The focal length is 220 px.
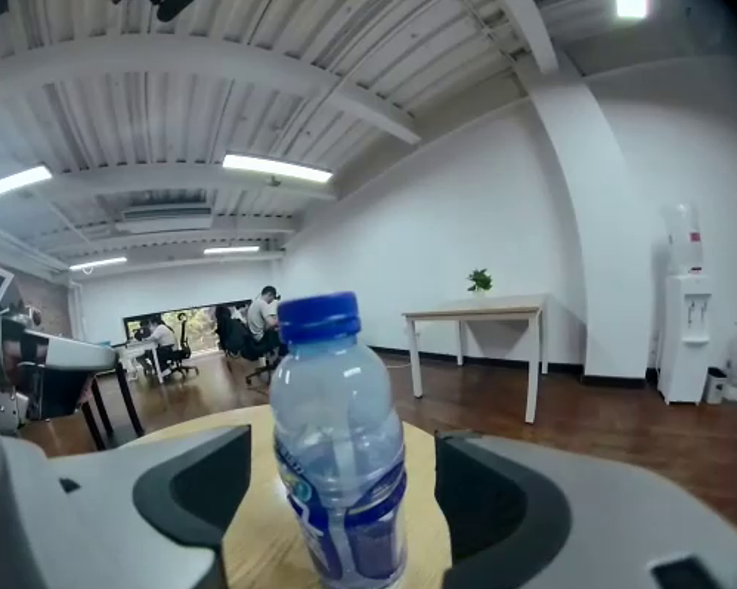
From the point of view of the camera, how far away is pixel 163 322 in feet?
10.121

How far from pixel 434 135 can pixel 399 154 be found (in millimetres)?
520

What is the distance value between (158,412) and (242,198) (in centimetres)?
357.0

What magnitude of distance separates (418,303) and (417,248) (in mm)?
685

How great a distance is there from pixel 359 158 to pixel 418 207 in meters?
1.282

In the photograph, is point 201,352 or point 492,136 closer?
point 492,136

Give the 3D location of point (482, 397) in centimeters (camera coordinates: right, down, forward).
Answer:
(95.5, 81.9, 164.1)

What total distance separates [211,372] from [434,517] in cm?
425.1

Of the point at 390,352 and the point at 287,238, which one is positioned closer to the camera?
the point at 390,352

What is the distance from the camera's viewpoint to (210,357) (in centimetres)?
438.9

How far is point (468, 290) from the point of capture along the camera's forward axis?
1875 millimetres

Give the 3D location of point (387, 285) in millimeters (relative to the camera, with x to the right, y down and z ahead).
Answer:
(275, -128, 3208)

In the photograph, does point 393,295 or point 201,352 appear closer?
point 393,295

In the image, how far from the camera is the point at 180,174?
82.27 inches

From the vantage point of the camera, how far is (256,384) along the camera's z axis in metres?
2.530

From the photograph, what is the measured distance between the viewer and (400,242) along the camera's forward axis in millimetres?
2956

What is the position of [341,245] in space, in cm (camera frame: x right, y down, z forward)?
(-44.8, -84.8, 383.7)

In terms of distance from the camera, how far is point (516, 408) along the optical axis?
1.391 metres

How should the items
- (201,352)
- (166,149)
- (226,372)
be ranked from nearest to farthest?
(166,149) < (226,372) < (201,352)

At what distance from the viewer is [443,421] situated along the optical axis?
1.413 metres

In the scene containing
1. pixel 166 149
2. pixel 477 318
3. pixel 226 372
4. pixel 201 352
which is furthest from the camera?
pixel 201 352

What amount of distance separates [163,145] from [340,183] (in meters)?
2.582

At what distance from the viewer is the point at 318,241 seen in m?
4.343
